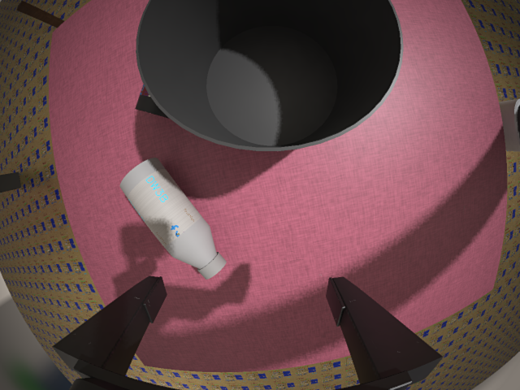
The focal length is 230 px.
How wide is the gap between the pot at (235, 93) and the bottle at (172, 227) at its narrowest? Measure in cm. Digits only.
6.8
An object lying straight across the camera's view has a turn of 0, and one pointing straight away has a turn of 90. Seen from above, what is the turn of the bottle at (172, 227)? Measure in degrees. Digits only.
52
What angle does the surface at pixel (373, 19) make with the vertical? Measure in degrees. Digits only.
0
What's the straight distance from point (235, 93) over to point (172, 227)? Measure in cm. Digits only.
14.6
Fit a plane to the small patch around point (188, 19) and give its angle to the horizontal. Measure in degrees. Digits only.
89
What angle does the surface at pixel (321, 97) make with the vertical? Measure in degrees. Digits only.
90
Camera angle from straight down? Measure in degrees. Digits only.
11
